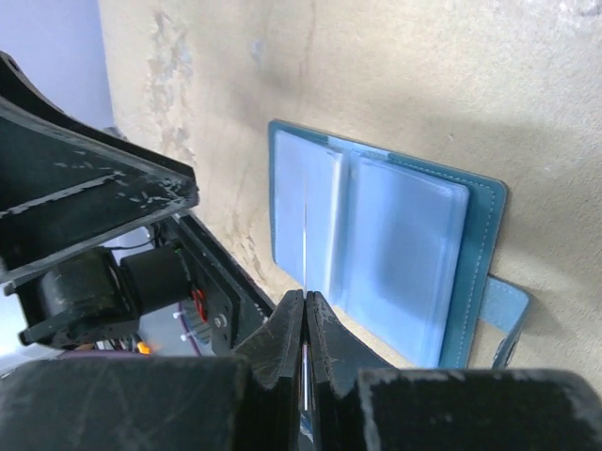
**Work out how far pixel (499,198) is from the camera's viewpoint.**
The camera is separated from pixel (499,198) by 154 mm.

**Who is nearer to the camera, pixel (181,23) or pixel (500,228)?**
Of pixel (181,23) and pixel (500,228), nearest the camera position is pixel (500,228).

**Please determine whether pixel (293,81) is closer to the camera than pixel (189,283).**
Yes

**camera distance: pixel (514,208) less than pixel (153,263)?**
Yes

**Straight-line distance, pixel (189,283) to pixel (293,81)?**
distance from pixel (189,283) to pixel (293,81) is roughly 255 mm

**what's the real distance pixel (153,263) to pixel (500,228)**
Taking depth into account, pixel (153,263) and pixel (500,228) are 334 mm apart.

